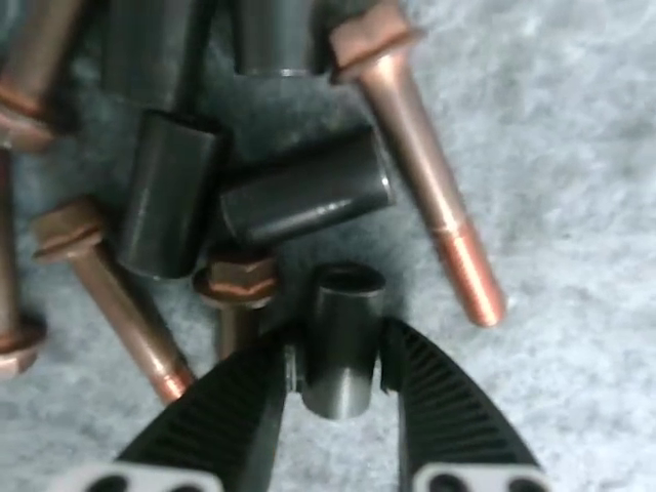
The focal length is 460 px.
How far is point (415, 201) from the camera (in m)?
0.121
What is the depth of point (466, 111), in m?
0.112
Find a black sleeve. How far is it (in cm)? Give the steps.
Pixel: (344, 302)
Opposite edges: (324, 417), (351, 261)
Apparent span = sqrt((351 - 324)**2 + (417 - 261)**2) = 158 px
Physical span ~ 4.2 cm
Distance = focal length * physical span / apparent span = 460 * 4.2 / 158 = 12.2 cm
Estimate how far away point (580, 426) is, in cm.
14.8
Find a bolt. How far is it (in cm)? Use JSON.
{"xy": [419, 195], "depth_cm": 11.5}
